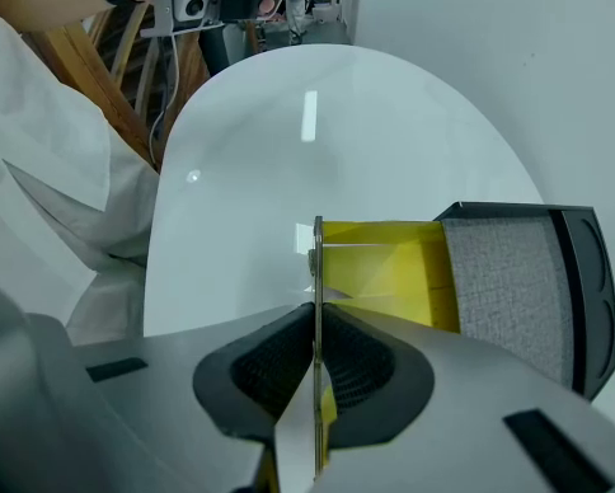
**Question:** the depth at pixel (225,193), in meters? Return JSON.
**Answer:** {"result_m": 0.199}

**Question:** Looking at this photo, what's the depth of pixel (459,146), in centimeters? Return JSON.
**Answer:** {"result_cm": 21.1}

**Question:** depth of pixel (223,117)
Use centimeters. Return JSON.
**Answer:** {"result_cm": 23.2}

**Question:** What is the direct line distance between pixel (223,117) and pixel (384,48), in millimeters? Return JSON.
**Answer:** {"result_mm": 1290}

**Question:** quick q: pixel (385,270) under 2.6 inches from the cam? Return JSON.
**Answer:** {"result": false}

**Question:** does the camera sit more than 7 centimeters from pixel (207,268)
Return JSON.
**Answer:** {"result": true}

